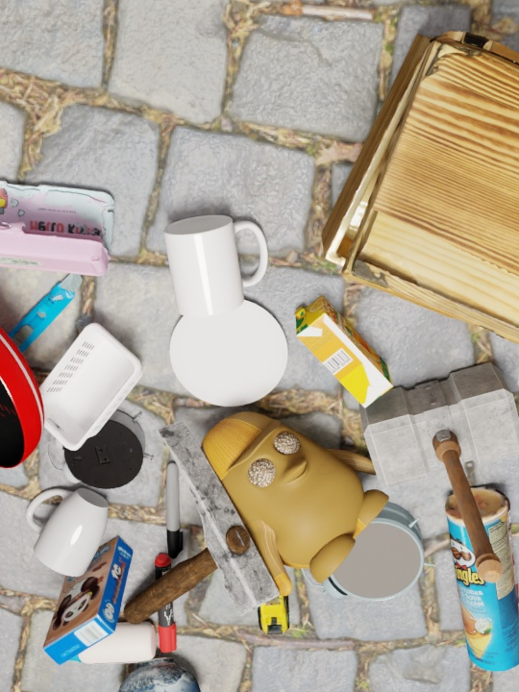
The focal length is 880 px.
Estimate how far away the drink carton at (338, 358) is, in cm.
97.6
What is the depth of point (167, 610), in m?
1.139
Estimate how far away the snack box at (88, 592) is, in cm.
107.1
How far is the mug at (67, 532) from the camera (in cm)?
108.8
